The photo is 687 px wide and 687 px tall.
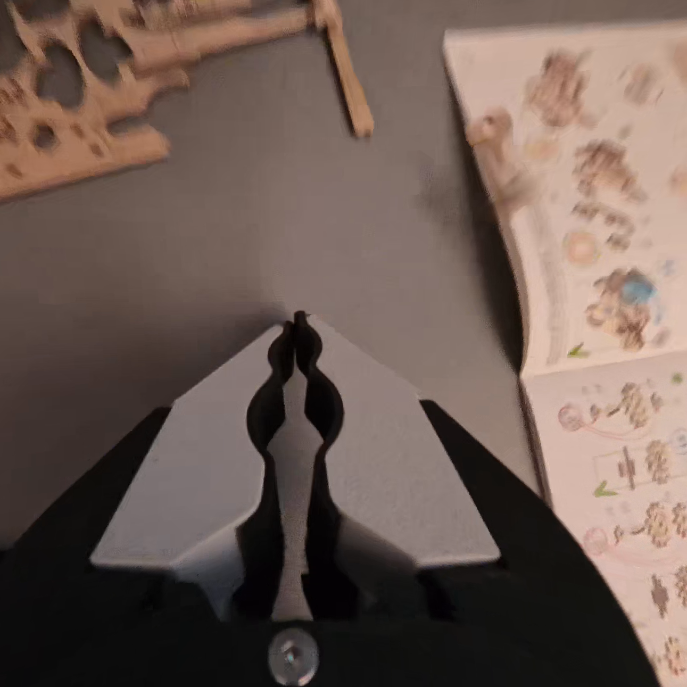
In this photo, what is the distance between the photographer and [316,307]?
0.536 feet

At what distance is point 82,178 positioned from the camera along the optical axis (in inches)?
5.96

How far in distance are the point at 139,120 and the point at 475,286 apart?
0.481 feet

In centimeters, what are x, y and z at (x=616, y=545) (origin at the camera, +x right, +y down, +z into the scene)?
(10.3, 7.8, 17.3)

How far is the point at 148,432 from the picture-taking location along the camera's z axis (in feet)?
0.275

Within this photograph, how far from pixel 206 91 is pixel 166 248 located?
0.067 metres

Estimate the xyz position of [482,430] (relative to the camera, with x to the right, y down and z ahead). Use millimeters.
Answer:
(52, 34, 171)

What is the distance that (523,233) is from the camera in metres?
0.170

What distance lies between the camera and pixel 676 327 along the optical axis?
186mm

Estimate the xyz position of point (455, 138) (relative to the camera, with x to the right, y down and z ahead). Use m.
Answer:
(0.045, -0.086, 0.190)

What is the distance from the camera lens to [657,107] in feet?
0.672

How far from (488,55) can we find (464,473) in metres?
0.194

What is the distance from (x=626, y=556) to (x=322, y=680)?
0.172 metres

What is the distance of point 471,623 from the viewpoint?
0.189 feet

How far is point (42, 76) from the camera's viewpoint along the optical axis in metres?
0.154

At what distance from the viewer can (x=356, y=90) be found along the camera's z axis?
7.07 inches

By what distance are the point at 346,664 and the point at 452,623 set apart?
0.014m
